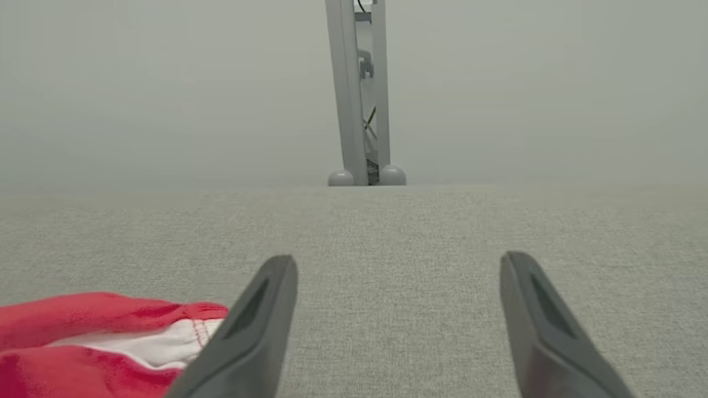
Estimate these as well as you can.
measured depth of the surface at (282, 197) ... 45.0 centimeters
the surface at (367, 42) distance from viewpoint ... 69.2 centimeters
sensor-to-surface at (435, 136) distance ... 74.9 centimeters
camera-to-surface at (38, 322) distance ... 18.4 centimeters
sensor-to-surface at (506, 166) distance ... 76.0 centimeters
